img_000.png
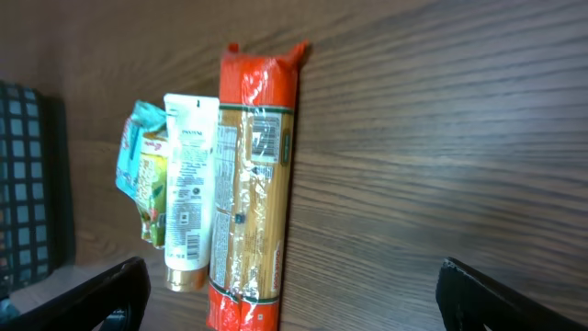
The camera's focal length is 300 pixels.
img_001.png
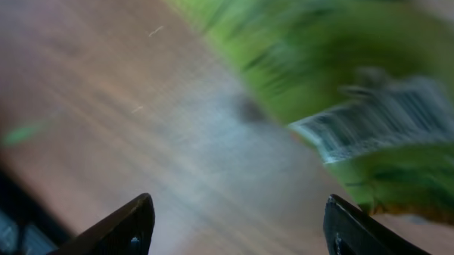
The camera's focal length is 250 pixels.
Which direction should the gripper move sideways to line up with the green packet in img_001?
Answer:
Right.
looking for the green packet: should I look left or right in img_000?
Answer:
Left.
